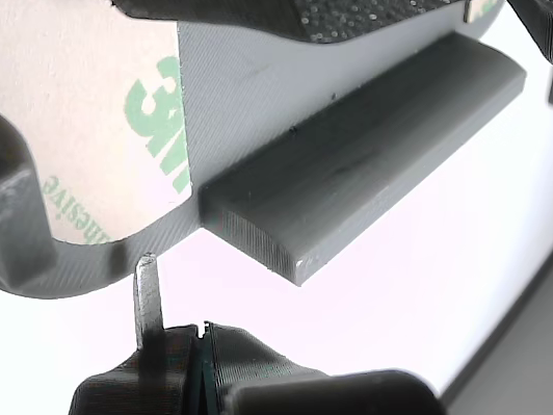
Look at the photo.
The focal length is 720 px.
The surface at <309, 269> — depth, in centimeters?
roughly 11.3 centimeters

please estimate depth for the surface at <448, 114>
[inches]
roughly 5.6 inches

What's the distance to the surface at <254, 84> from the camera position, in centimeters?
roughly 11.7 centimeters

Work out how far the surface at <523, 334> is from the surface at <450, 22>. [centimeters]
roughly 69.2 centimeters

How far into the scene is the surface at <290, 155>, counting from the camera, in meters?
roughly 0.126 meters

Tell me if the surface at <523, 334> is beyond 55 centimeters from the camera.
yep

